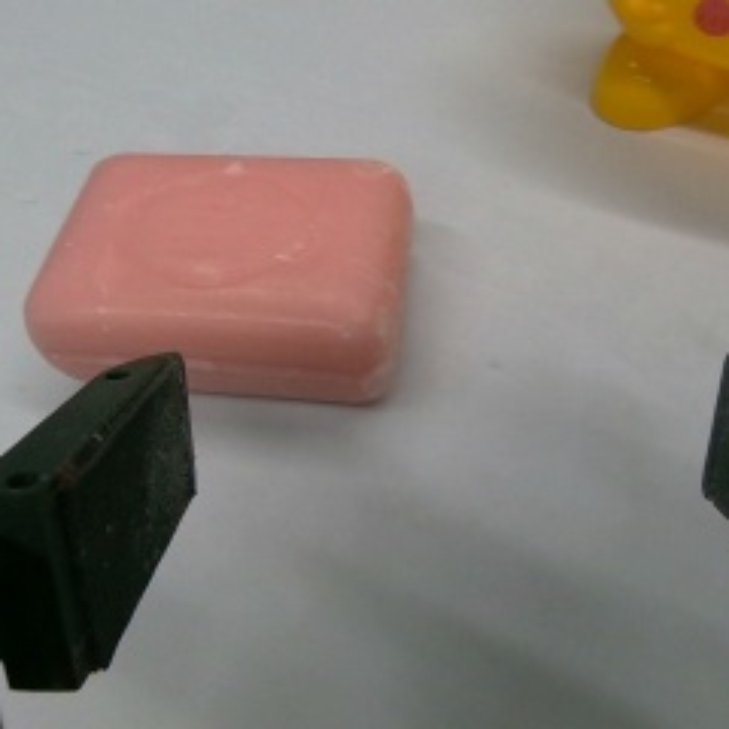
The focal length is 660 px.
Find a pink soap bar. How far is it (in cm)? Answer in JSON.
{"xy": [226, 259], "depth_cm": 13.4}
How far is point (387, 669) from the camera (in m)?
0.119
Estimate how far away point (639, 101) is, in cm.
18.1
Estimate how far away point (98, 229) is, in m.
0.141
